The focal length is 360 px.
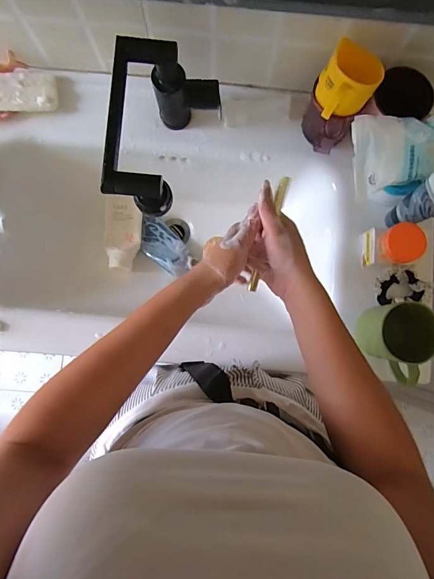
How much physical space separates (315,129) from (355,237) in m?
0.187

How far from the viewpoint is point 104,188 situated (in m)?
0.426

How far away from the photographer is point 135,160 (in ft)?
2.148

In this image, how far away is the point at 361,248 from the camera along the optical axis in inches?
23.11

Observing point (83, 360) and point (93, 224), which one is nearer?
point (83, 360)

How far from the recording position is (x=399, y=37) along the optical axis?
509 millimetres

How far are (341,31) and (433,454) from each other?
1506 millimetres

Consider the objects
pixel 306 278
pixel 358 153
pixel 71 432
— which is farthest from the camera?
pixel 358 153

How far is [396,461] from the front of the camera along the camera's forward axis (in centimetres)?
32.6

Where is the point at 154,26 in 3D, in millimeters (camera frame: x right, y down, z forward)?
(-87, -368, 506)

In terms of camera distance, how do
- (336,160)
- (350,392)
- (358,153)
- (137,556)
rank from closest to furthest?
(137,556) < (350,392) < (358,153) < (336,160)

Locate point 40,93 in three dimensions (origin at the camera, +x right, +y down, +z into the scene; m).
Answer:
(-0.285, -0.317, 0.590)

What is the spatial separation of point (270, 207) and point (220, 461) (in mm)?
291

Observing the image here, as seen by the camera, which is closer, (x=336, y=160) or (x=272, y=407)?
(x=272, y=407)

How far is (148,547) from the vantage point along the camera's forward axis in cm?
17.5

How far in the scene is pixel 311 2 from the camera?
0.357m

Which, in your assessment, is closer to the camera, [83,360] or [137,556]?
[137,556]

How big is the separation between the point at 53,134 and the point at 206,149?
261 millimetres

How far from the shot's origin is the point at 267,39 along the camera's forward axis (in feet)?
1.689

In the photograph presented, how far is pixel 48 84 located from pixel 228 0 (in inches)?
14.54

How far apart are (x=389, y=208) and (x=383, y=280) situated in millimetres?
120

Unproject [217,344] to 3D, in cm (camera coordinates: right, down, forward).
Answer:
(0.1, 8.8, 58.2)

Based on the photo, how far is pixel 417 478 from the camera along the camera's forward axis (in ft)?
1.072
